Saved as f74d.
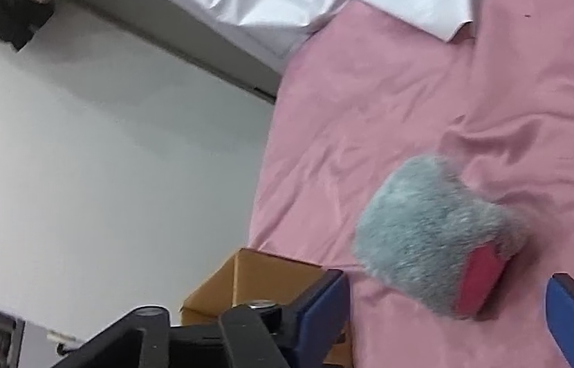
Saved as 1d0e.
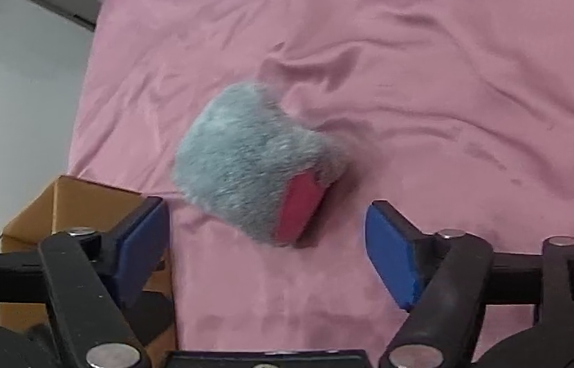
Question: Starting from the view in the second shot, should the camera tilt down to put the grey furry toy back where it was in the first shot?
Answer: no

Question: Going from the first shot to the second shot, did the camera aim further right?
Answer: yes

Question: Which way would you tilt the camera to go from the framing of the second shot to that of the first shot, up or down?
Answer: up

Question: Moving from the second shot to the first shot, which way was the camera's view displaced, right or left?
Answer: left

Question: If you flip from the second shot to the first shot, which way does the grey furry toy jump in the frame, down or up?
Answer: down

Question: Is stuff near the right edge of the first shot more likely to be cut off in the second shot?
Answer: no

